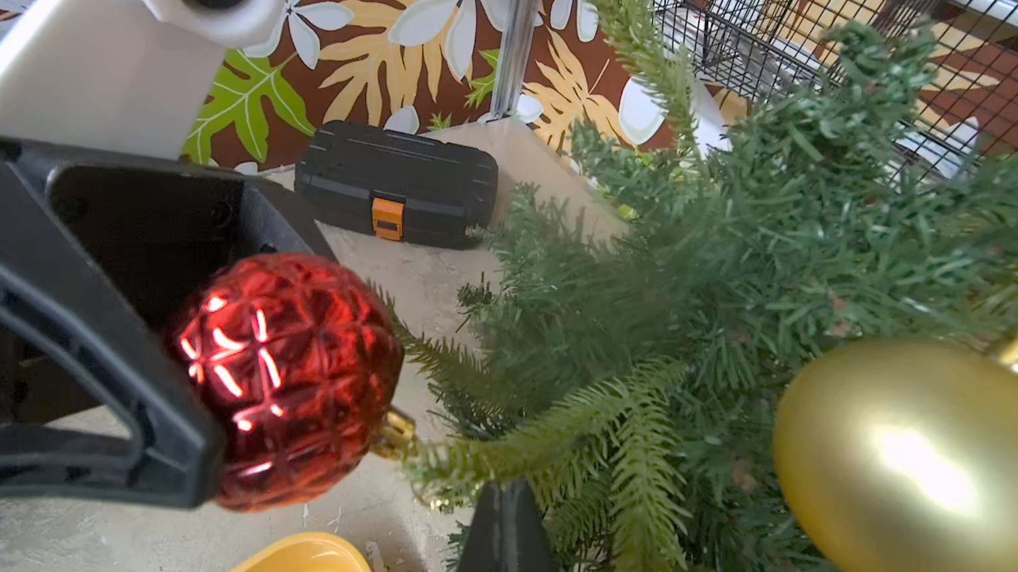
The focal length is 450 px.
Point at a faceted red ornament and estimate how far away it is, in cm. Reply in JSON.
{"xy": [288, 382], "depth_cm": 8.8}
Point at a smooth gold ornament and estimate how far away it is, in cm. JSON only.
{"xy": [941, 477], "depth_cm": 8.8}
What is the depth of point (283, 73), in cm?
59.8
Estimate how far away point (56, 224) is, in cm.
8.8
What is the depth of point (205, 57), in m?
0.13
